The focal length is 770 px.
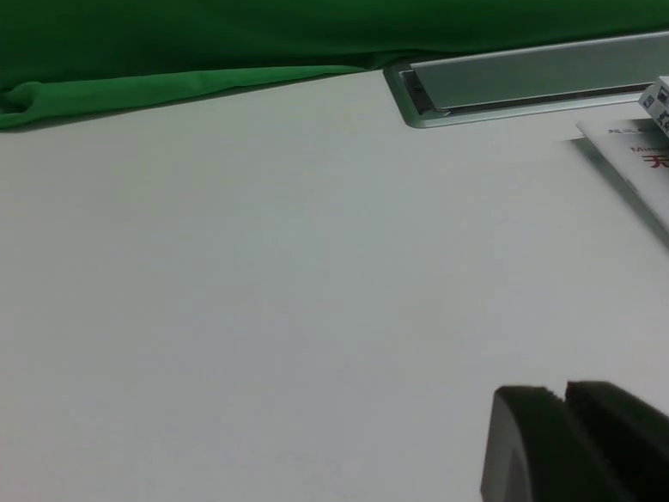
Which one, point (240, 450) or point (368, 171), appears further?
point (368, 171)

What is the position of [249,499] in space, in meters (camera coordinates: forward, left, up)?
(0.294, 0.032, -0.095)

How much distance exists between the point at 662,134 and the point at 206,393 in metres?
0.321

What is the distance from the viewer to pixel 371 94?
22.98 inches

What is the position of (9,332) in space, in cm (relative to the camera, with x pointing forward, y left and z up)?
(39.0, 16.9, -4.2)

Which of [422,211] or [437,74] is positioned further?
[437,74]

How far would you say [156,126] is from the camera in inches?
22.83

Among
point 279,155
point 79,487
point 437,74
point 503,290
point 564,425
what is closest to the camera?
point 564,425

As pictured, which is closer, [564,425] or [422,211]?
[564,425]

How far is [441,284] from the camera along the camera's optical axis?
391 millimetres

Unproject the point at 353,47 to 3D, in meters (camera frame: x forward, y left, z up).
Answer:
(0.618, -0.015, 0.161)

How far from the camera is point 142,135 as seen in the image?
56.8 cm

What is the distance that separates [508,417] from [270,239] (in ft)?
1.097

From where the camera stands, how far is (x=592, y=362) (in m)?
0.340

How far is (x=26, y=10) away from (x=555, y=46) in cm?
40.7

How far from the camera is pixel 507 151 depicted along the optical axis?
49.4 cm

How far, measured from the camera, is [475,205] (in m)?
0.448

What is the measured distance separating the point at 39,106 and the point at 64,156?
68mm

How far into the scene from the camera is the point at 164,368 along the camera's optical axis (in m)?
0.358

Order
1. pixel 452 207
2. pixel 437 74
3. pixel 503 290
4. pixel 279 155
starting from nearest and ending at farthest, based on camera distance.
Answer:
pixel 503 290, pixel 452 207, pixel 279 155, pixel 437 74

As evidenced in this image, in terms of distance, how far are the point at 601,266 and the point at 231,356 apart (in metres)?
0.185

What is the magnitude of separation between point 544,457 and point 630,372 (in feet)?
0.837

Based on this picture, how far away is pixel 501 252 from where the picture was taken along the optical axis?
16.12 inches
